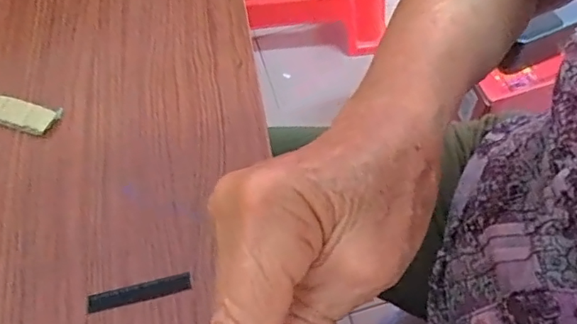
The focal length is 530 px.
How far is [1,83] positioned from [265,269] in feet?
0.966

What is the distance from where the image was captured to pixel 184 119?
34.6 centimetres

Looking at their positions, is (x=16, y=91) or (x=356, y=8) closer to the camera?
(x=16, y=91)

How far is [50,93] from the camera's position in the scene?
35.6cm

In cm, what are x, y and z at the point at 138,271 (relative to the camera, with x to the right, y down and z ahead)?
(-8.2, 6.0, 29.1)

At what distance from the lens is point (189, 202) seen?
0.311 m

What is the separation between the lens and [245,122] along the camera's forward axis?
34.4 cm

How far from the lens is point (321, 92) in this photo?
3.396 feet

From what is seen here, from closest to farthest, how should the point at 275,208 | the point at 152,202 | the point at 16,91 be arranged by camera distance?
1. the point at 275,208
2. the point at 152,202
3. the point at 16,91

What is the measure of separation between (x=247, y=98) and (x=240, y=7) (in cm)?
8.5

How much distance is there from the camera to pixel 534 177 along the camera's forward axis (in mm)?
312

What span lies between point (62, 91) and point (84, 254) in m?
0.122

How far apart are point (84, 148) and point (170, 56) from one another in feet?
0.291

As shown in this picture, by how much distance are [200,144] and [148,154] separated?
0.108 ft

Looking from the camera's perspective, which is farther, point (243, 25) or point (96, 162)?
point (243, 25)

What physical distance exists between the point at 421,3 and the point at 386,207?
138 mm

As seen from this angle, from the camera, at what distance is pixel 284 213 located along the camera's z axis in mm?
159

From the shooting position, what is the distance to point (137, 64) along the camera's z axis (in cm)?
36.8

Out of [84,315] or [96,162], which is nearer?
[84,315]

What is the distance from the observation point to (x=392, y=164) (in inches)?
7.20

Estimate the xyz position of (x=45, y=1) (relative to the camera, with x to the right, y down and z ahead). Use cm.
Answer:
(-18.6, -12.3, 39.9)

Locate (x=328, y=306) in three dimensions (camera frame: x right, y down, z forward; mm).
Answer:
(13, 47, 176)

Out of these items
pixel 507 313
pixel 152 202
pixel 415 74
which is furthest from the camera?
pixel 152 202
